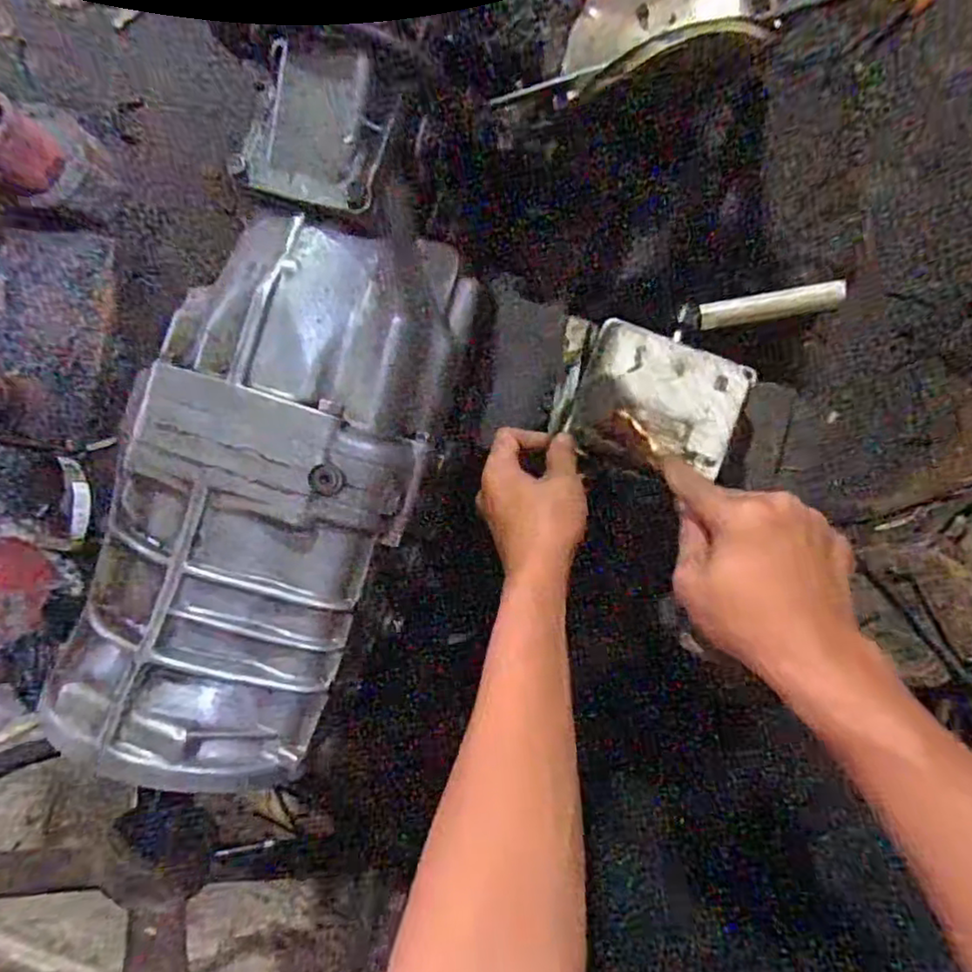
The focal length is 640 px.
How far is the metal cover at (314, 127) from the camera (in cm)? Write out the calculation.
Edges: (342, 46), (295, 203)
Physical size ≈ 10.0 cm
Size in the image = √((342 − 295)² + (203 − 46)²) = 164 px
Depth = focal length × physical size / size in the image = 640 × 10.0 / 164 = 39.0 cm
